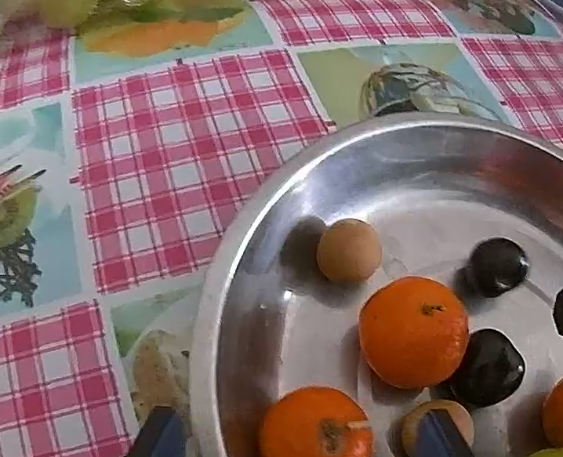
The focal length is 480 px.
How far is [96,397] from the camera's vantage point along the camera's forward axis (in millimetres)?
163

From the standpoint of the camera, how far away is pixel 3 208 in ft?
0.663

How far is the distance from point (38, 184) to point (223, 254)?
11.2 centimetres

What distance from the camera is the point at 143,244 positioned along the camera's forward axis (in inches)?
7.86

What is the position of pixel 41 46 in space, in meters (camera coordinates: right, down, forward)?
(-0.149, -0.118, 0.261)

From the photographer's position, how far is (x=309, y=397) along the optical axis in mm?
145

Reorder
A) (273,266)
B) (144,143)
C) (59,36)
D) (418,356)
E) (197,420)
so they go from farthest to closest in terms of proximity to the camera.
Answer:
(59,36) > (144,143) > (273,266) > (418,356) > (197,420)

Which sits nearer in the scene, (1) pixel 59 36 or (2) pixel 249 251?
(2) pixel 249 251

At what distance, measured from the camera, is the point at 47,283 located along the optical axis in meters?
0.185

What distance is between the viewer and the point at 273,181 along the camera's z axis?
0.181m

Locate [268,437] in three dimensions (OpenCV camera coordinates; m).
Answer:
(-0.004, 0.065, 0.140)

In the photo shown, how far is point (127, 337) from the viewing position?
17.7 centimetres

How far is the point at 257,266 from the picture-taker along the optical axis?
6.78 inches

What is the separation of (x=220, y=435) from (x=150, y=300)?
0.071 m

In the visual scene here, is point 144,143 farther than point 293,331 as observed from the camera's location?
Yes

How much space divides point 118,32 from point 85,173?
0.111 metres

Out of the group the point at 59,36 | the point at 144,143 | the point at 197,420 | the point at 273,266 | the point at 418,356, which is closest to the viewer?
the point at 197,420

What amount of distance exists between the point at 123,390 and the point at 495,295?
0.161m

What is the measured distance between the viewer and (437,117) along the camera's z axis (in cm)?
20.9

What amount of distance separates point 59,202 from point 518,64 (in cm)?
30.4

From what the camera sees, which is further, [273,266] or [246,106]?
[246,106]

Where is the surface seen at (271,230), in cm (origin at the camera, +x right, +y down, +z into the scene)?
(-0.4, 0.1, 17.8)

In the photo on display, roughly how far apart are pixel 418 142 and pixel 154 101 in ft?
0.441
